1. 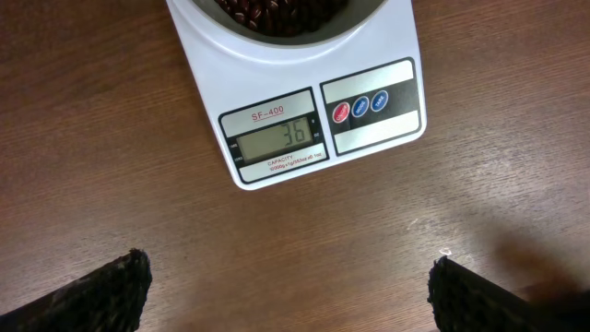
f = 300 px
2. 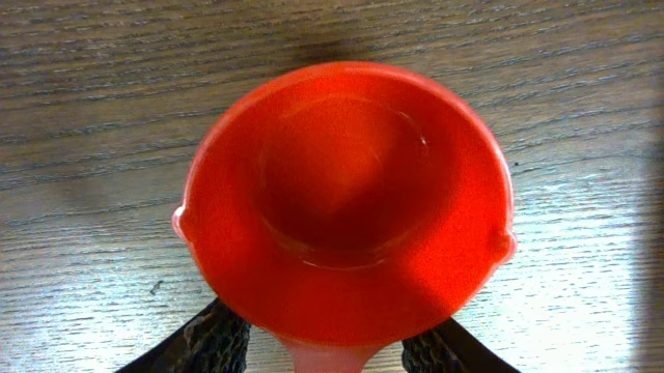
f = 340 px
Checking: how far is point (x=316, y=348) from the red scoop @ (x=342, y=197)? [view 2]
About 1.4 inches
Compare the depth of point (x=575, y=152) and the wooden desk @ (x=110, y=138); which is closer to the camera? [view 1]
The wooden desk @ (x=110, y=138)
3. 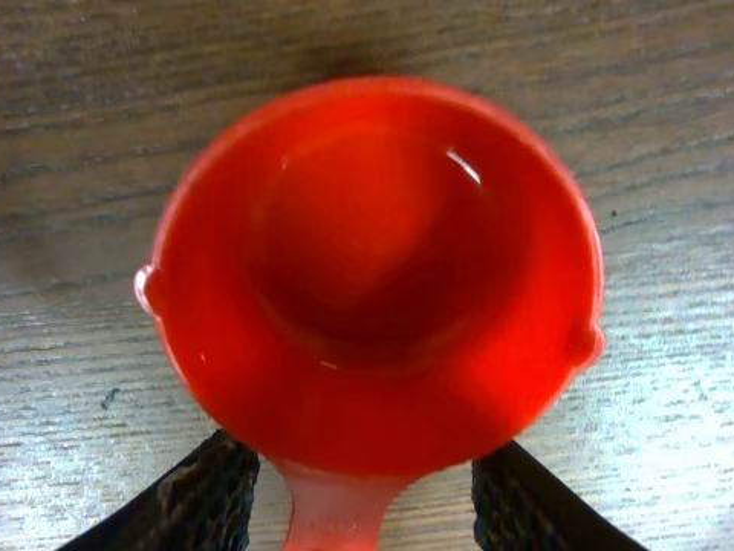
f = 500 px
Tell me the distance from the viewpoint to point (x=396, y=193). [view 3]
About 3.4 inches
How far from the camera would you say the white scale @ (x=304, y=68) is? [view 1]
About 8.0 inches
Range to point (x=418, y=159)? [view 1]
About 9.9 inches
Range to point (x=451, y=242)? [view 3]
About 3.5 inches
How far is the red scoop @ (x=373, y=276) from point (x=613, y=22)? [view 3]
About 2.4 inches
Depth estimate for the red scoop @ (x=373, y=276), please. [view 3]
About 3.6 inches
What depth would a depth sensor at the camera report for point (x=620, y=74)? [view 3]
About 3.4 inches
